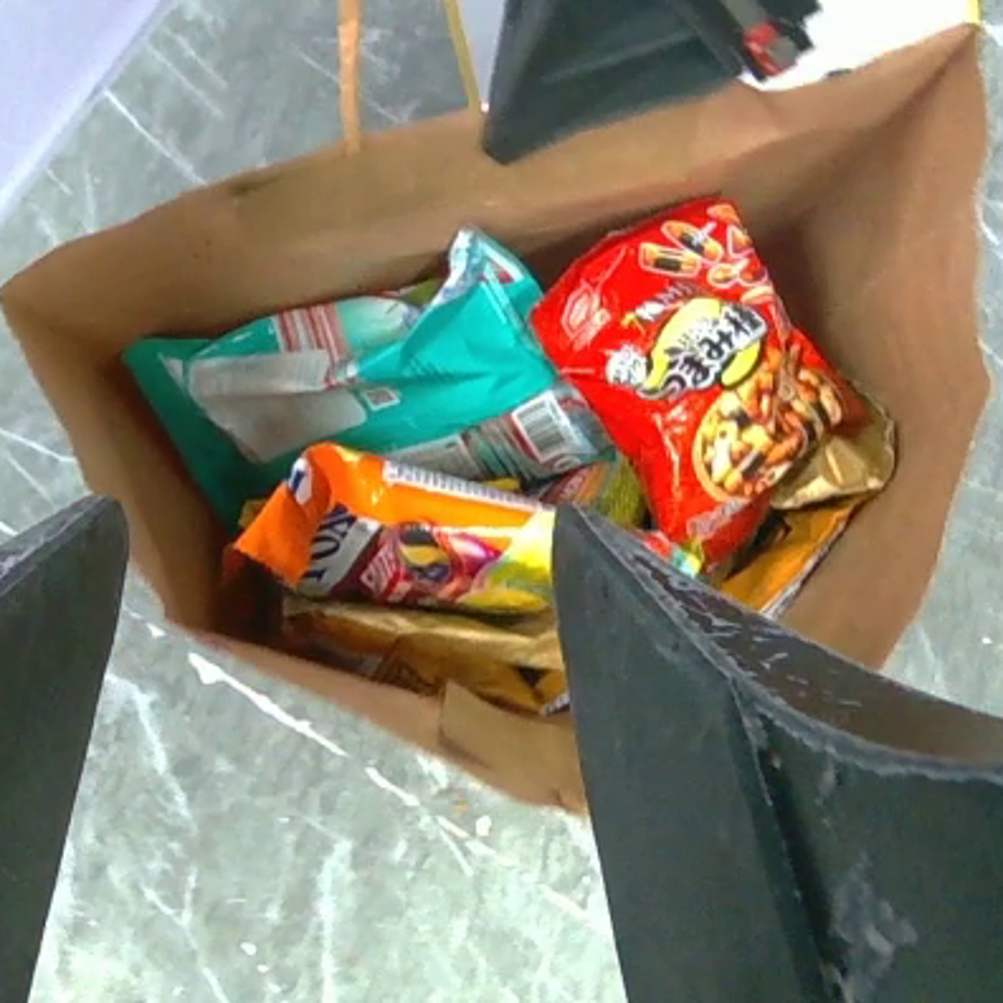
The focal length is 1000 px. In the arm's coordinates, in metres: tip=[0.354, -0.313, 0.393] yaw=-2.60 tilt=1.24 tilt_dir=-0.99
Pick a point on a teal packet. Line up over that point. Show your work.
Teal packet: pixel (431, 376)
Going straight down, the gripper lands at: (451, 686)
Error right in the image ≈ -0.004 m
Error up in the image ≈ 0.111 m
Image right, in the arm's axes = (cos(yaw), sin(yaw)) = (cos(-2.60), sin(-2.60)) = (-0.857, -0.516)
Image up, in the arm's axes = (-sin(yaw), cos(yaw)) = (0.516, -0.857)
Move = error right × image right + error up × image up = -0.004 × (-0.857, -0.516) + 0.111 × (0.516, -0.857) = (0.061, -0.093) m
Target = tip + move = (0.354, -0.313) + (0.061, -0.093) = (0.415, -0.406) m
Length of the move = √(0.061² + (-0.093)²) = 0.111 m
Lined up to begin with (within 0.02 m)? 0.111 ≥ 0.02, so no
